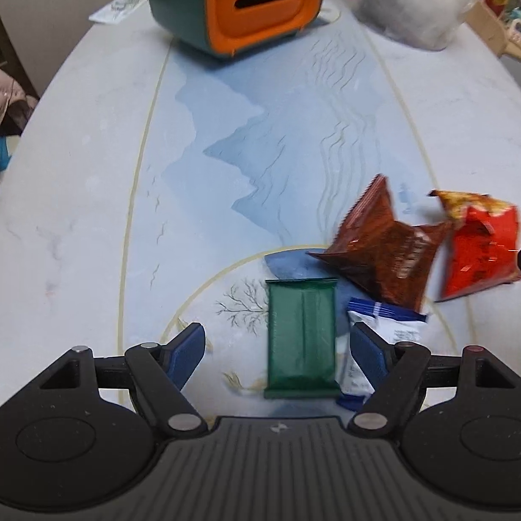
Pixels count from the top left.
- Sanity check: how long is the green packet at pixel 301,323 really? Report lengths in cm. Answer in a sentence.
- Tip to tip, the green packet at pixel 301,323 measures about 8.6 centimeters.
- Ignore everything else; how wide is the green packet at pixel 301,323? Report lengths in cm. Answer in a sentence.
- The real width of the green packet at pixel 301,323 is roughly 4.8 centimeters.
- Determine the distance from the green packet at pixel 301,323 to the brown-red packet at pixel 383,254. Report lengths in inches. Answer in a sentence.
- The green packet at pixel 301,323 and the brown-red packet at pixel 383,254 are 3.0 inches apart.
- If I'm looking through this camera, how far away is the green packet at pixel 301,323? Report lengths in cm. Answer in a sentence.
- The camera sees the green packet at pixel 301,323 at a depth of 22.2 centimeters.
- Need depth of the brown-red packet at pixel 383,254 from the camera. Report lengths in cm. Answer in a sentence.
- From the lens, the brown-red packet at pixel 383,254 is about 20.9 centimeters away.
